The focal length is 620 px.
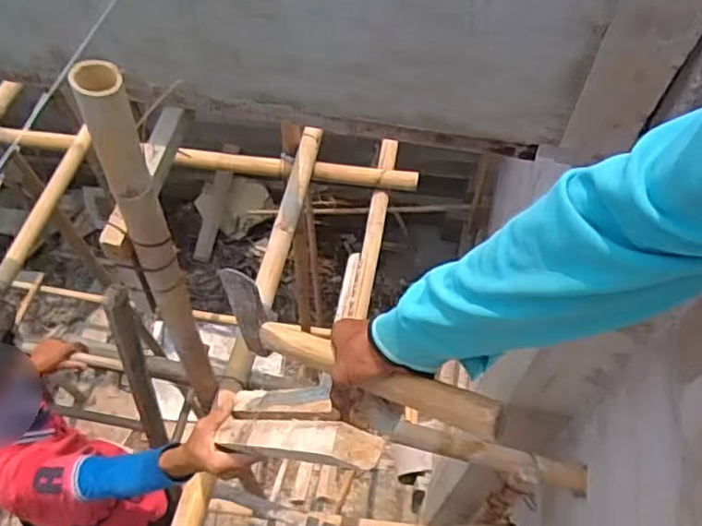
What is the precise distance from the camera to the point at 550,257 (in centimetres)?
40.4

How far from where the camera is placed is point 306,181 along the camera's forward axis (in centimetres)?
196.7

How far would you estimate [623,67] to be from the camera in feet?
2.754

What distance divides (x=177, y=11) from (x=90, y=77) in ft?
0.798

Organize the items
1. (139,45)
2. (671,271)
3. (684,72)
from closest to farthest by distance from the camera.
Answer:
(671,271)
(684,72)
(139,45)

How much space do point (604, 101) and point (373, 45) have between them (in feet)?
1.140

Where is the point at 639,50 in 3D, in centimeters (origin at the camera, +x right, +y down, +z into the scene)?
(37.9, -28.0, 81.1)

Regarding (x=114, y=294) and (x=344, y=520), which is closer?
(x=114, y=294)

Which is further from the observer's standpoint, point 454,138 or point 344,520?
point 344,520

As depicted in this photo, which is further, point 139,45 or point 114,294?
point 114,294

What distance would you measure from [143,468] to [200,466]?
0.559 feet

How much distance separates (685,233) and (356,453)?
39.1 cm

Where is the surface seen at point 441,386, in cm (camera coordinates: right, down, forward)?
(8.3, 11.2, 56.2)

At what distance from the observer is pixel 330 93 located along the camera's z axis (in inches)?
40.11

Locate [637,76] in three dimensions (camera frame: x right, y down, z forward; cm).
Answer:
(39.4, -25.7, 84.7)

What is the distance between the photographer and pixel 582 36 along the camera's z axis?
0.832 metres

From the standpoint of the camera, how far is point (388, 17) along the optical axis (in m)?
0.873

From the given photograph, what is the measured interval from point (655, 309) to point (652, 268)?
6.0 centimetres

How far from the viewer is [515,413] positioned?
1913 mm

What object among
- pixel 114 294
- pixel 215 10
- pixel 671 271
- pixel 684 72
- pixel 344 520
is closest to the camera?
pixel 671 271

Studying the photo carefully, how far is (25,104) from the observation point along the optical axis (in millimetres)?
2179

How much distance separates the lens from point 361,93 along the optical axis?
3.297 ft

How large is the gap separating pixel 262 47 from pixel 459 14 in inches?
12.03
